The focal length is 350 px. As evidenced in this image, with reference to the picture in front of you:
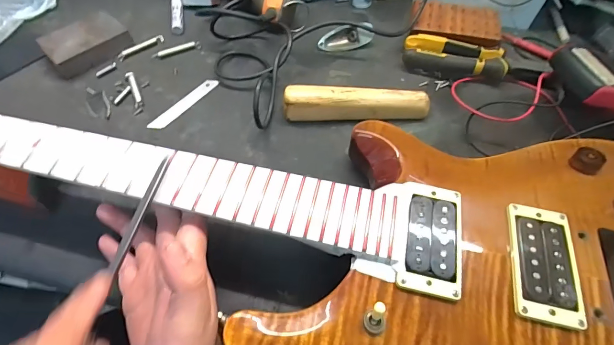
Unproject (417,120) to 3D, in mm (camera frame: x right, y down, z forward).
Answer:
(134, -63, 428)

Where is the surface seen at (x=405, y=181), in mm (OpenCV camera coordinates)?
(88, 8, 313)

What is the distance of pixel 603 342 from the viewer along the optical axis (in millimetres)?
243

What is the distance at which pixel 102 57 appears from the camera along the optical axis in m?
0.476

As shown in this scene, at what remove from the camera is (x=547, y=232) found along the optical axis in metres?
0.280

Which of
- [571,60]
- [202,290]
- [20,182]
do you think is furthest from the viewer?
[571,60]

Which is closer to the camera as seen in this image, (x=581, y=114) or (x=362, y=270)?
(x=362, y=270)

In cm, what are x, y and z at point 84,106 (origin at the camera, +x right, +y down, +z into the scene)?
(-27.8, -8.3, 44.0)

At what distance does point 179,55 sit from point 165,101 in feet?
0.291

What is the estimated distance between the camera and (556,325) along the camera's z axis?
24.9 centimetres

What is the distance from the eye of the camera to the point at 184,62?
48.9 centimetres

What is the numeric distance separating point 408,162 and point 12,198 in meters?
0.376

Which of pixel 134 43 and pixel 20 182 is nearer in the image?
pixel 20 182

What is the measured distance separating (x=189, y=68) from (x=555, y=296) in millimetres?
468

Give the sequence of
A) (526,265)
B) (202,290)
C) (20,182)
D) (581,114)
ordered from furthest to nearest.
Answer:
(581,114)
(20,182)
(526,265)
(202,290)

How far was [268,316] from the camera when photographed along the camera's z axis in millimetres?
258

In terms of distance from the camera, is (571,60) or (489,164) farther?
(571,60)

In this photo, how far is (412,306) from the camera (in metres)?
0.256

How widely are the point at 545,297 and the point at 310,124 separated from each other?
28.3 centimetres

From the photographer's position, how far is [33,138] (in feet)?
1.054

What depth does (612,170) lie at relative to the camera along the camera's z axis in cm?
32.9

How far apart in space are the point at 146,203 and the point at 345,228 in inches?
7.06

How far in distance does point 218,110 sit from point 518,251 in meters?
0.350
